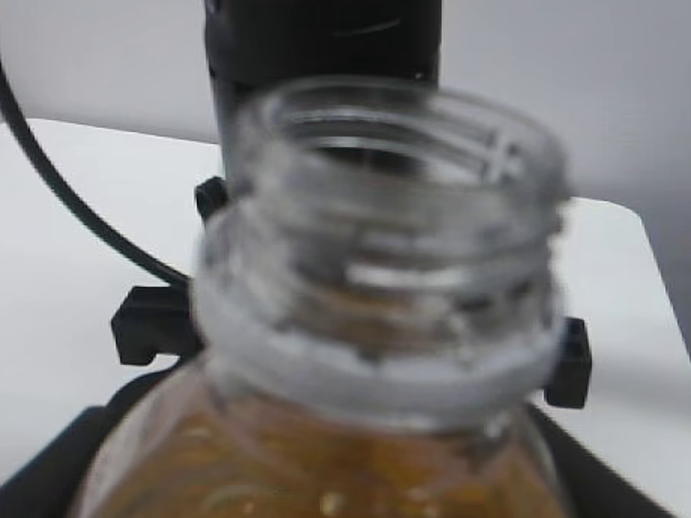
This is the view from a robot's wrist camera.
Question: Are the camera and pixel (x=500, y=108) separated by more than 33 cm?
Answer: Yes.

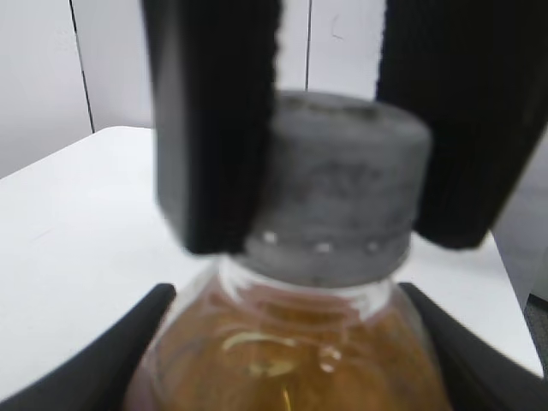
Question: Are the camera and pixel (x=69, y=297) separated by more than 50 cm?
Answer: No.

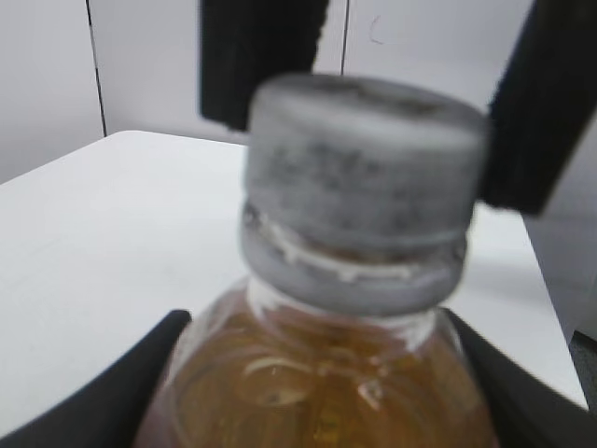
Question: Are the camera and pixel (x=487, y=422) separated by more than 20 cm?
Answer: No.

